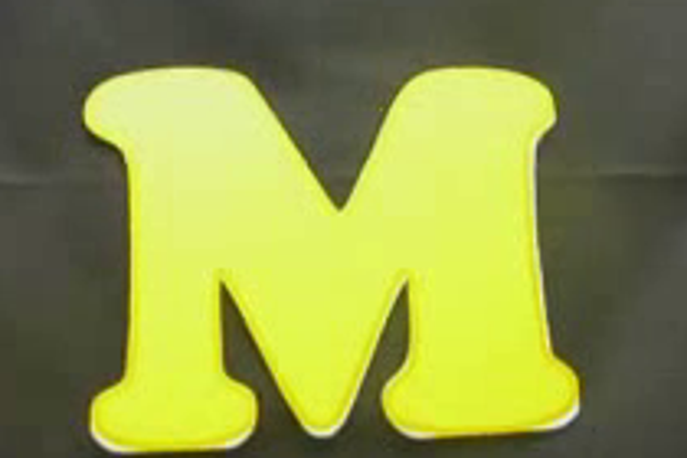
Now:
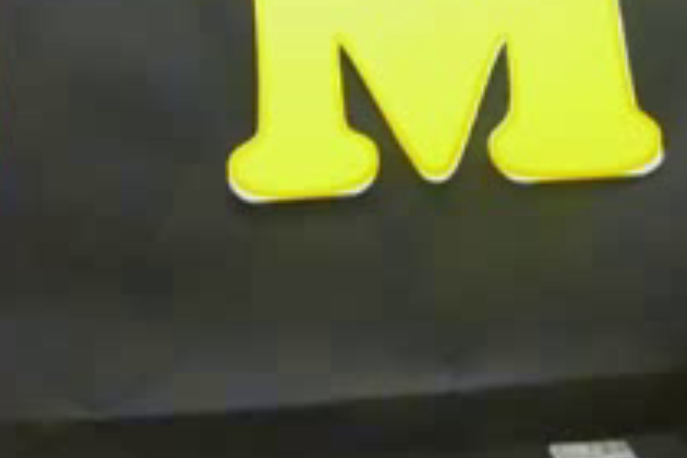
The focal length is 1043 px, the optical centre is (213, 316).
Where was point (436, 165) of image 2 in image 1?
[322, 418]
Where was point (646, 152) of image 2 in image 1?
[559, 404]
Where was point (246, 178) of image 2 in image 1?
[110, 426]
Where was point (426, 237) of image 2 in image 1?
out of view
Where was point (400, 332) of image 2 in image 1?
out of view
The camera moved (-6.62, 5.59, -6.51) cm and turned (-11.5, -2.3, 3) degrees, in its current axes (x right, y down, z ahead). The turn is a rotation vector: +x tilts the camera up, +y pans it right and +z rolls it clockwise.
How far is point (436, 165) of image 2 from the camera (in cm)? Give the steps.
In image 1: (322, 418)
Lens distortion: too large to triangulate
Estimated depth ~ 75.2 cm
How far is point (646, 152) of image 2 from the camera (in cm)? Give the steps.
In image 1: (559, 404)
Lens distortion: too large to triangulate
Estimated depth ~ 74.8 cm
